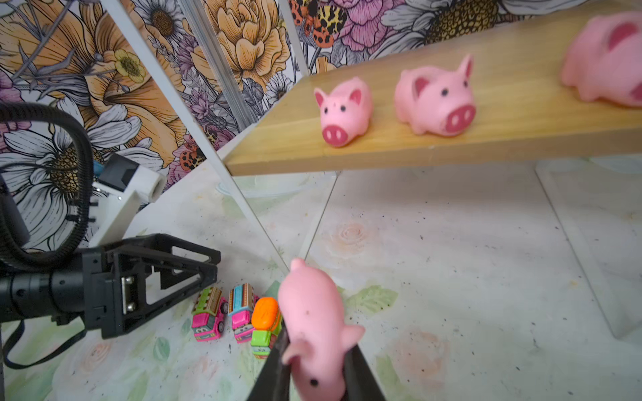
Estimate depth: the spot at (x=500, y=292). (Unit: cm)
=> 21.0 cm
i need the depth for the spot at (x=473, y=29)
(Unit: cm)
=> 37.2 cm
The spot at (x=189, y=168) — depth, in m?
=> 0.694 m
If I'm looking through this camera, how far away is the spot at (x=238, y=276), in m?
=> 0.318 m
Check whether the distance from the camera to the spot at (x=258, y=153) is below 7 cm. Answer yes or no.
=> no
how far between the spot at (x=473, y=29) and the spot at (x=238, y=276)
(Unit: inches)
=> 20.7 in
